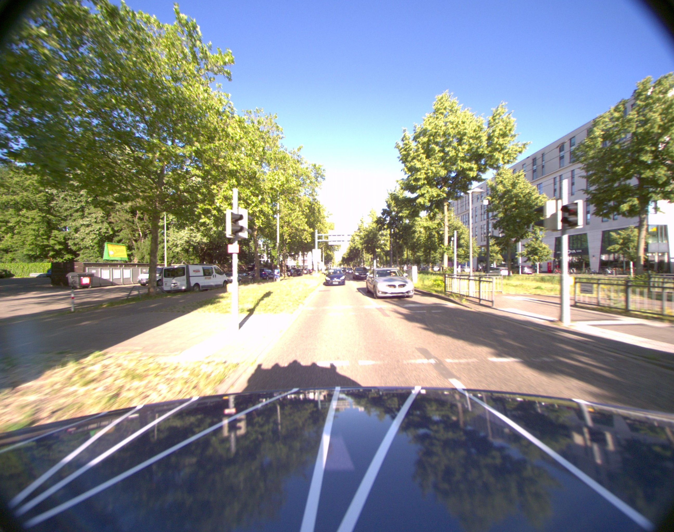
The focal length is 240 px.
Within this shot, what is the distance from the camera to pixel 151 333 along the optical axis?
19.9ft

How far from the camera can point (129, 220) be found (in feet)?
112

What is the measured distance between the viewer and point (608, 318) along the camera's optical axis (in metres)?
6.55

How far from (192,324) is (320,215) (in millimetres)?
35634

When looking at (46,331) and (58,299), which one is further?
(58,299)

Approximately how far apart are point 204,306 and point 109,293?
14.8 metres

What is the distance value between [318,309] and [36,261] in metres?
48.8

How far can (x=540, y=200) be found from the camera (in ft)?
74.4

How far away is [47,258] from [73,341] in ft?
152

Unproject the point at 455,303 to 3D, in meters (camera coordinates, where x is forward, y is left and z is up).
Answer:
(9.24, -4.56, -1.37)

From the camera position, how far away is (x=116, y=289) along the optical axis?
20.7 meters

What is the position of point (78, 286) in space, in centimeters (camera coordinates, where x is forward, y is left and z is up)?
(1999, 2190, -153)

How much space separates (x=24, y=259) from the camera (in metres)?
33.7

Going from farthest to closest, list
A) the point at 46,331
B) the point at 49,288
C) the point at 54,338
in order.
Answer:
the point at 49,288 > the point at 46,331 > the point at 54,338

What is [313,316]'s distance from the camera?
27.3 ft

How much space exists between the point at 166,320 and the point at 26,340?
2.70 metres

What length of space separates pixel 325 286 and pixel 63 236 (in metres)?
39.7

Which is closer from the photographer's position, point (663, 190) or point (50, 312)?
point (50, 312)

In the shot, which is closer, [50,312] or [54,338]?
[54,338]

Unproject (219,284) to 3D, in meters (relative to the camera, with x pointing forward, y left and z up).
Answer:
(17.92, 9.01, -1.17)

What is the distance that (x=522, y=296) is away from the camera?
10.9 m

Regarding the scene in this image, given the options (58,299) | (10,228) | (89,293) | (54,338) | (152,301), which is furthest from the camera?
(10,228)

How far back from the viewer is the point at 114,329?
6440 mm
